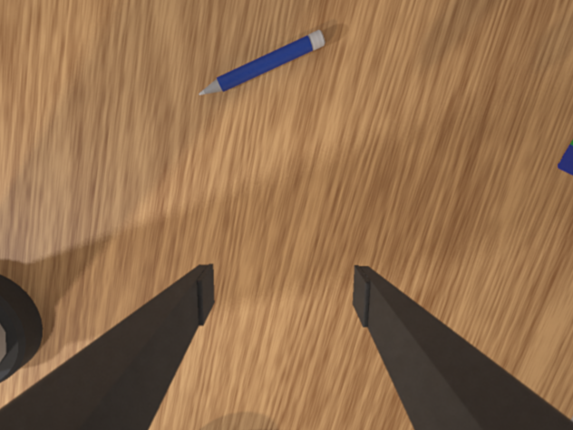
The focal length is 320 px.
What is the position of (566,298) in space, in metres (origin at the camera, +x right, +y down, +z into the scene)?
(0.217, 0.065, 0.248)

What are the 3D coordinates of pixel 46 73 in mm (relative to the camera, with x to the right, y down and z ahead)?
(-162, -96, 217)

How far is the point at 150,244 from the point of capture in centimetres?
24.0

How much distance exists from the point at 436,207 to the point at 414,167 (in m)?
0.034

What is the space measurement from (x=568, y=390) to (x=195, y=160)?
351 millimetres

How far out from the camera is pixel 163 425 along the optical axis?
272mm

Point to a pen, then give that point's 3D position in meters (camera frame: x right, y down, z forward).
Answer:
[266,63], at (-0.013, -0.097, 0.206)

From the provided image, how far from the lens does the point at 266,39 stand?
0.696 feet

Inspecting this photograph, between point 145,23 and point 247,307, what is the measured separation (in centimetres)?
21.2

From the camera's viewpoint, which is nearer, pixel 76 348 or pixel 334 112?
pixel 334 112

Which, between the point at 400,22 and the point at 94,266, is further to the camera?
the point at 94,266

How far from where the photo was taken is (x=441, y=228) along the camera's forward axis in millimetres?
237

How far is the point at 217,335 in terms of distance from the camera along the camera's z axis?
0.837ft

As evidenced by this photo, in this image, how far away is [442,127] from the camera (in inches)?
8.77

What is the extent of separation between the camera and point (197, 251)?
0.792 ft

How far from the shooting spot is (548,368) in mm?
260

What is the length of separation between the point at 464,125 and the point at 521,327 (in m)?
0.166
